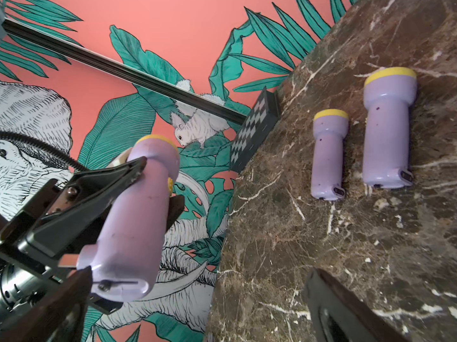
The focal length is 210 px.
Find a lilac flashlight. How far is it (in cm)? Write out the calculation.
Location: (390, 86)
Edge pixels: (385, 188), (391, 67)
Size in pixels = sqrt((391 - 385)^2 + (188 - 67)^2) = 121 px
Real size ≈ 12.3 cm
Depth = focal length * real size / size in pixels = 210 * 12.3 / 121 = 21.3 cm
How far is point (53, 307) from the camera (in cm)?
7.2
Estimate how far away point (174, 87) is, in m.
0.823
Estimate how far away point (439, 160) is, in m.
0.201
